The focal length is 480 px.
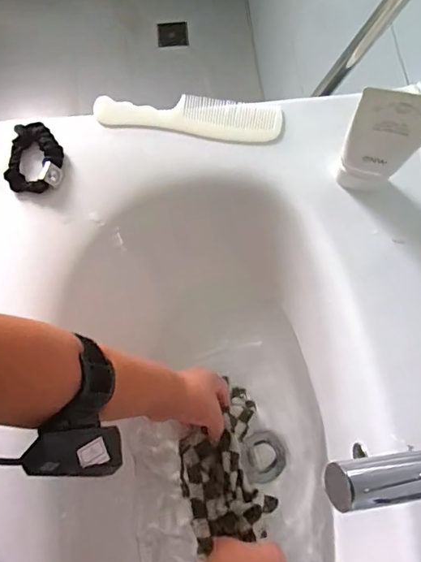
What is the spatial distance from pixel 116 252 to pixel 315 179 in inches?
9.40

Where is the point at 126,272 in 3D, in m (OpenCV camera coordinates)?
(-0.098, -0.012, 0.555)

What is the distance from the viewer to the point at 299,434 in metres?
0.597

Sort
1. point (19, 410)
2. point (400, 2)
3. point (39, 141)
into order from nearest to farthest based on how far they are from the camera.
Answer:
point (19, 410)
point (400, 2)
point (39, 141)

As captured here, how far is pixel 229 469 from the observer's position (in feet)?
1.817

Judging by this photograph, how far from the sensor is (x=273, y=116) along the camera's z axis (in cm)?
54.6

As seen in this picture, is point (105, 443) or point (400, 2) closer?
point (105, 443)

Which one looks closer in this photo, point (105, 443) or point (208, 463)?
point (105, 443)

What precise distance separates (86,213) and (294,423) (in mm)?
350

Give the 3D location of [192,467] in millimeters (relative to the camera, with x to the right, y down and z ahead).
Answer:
(-21, 207, 556)

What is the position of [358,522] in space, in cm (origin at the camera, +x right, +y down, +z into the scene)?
(15.7, 25.5, 54.2)

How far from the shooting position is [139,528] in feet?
1.774

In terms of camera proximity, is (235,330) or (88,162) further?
(235,330)

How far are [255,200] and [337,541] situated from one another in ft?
1.254

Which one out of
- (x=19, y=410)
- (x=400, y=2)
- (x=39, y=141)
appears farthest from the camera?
(x=39, y=141)

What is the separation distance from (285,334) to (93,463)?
0.319 meters

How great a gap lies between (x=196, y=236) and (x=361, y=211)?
7.28 inches

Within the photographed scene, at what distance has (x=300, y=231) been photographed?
0.552 meters

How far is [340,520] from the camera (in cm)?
55.2

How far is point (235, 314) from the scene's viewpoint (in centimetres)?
61.0

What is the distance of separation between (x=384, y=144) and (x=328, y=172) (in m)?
0.089

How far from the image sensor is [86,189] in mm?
530

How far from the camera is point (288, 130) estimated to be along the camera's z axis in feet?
1.771
